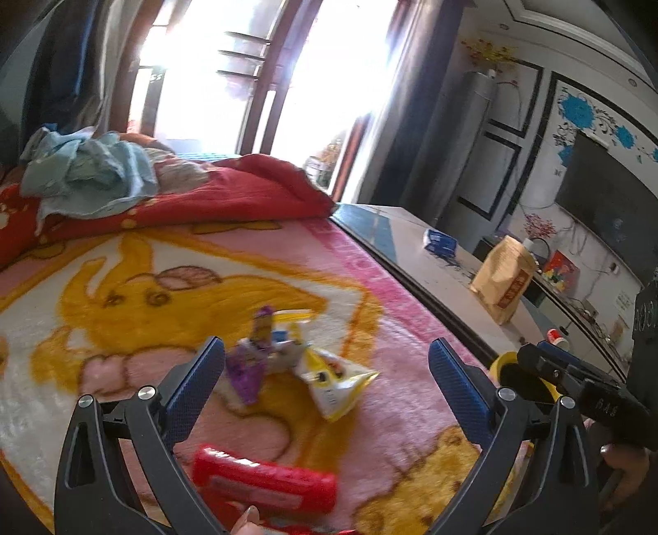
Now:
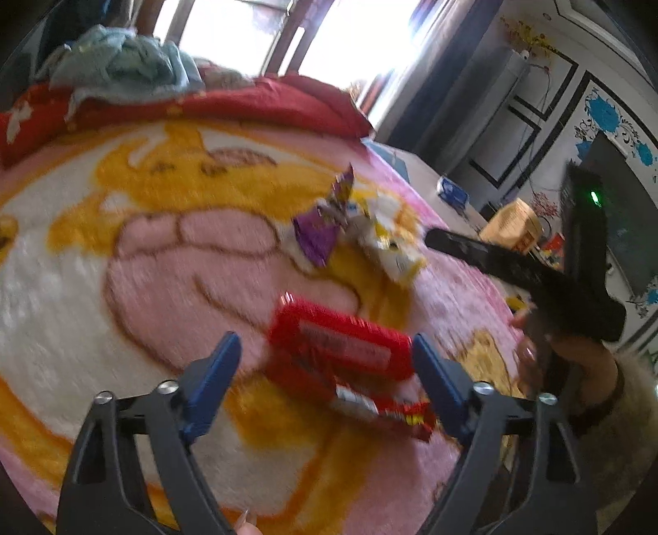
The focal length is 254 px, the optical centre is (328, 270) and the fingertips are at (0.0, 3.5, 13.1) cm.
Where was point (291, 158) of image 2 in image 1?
[238, 268]
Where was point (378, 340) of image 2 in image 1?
[286, 488]
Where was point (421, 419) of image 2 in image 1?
out of view
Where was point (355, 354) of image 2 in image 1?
[266, 499]
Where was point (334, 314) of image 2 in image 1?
[242, 467]
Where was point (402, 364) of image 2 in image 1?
[319, 502]
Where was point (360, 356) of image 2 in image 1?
[271, 501]
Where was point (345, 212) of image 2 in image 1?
[269, 348]
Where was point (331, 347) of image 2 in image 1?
[242, 494]
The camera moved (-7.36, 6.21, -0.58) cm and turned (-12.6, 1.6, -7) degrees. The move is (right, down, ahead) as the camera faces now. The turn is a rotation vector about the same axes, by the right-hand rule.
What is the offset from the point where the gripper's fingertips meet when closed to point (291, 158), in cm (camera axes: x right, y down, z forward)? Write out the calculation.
In image 1: (238, 268)
Lens distortion: small
With the camera's turn undone = (238, 268) rotated by (12.6, -1.6, 7) degrees = (231, 199)
Shift in x = 231 − 291 = -60 px
Pixels from centre = 231 − 328 = -97 px
Depth = (focal length × move right − pixels from centre × move ahead) / shift = (254 × (-7.36) − (-97) × (-0.58)) / (-60) = (-1869.44 − 56.26) / (-60) = -1925.7 / (-60) = 32.1 cm
Right of the camera ≈ -5.0 cm
Down from the camera ≈ -15.4 cm
From the fingertips = (right, down, depth) − fingertips = (-5.0, -15.4, 32.1) − (0.0, 3.5, 13.1) = (-5.0, -18.9, 19.0) cm
Between the fingers? no
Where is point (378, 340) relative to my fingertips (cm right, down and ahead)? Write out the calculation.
In image 1: (286, 488)
Lens distortion: too large to triangulate
Depth by eye ≈ 14.2 cm
Right of the camera = (x − centre x) × depth / focal length = (378 − 328) × 14.2 / 254 = 2.8 cm
Down from the camera = (y − centre y) × depth / focal length = (340 − 270) × 14.2 / 254 = 3.9 cm
From the fingertips = (right, down, depth) − fingertips = (2.8, 3.9, 14.2) − (0.0, 3.5, 13.1) = (2.8, 0.4, 1.1) cm
Between the fingers? maybe
